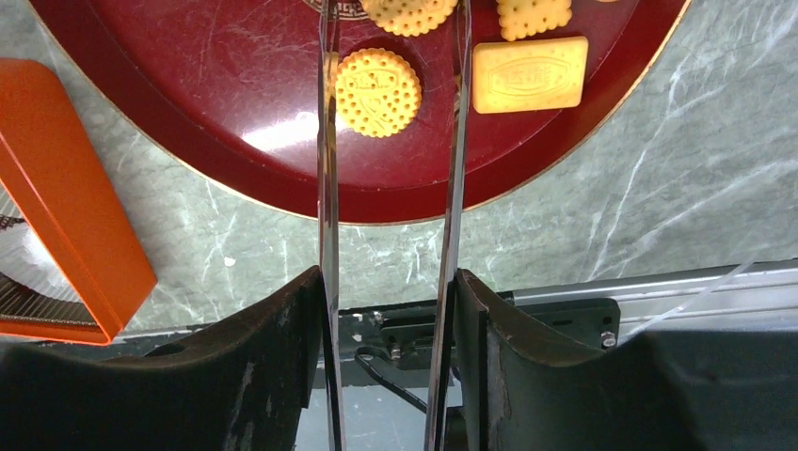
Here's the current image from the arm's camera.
[request] Is the plate at pixel (200, 65) closest to the left or right edge of the photo?
(a) left (b) right
[reply] a
[request] If a hook dragged the plate at pixel (200, 65) horizontally until it reached the nearer side edge of the picture, would it move right or left?
(a) right (b) left
[reply] b
